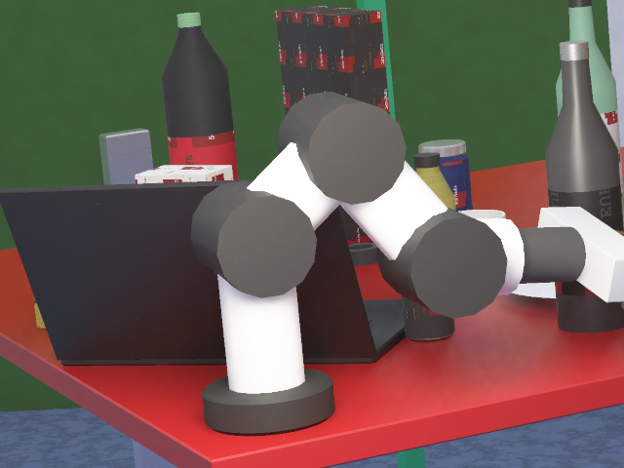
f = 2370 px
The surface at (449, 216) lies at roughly 2.2 m from the camera.
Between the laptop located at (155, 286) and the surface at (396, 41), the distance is 3.4 m.
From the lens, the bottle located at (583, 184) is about 2.4 m away.
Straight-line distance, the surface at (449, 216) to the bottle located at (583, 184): 0.3 m.
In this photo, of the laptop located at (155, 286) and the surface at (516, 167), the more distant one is the surface at (516, 167).
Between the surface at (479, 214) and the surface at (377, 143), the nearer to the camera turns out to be the surface at (377, 143).
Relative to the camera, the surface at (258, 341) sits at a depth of 2.2 m.
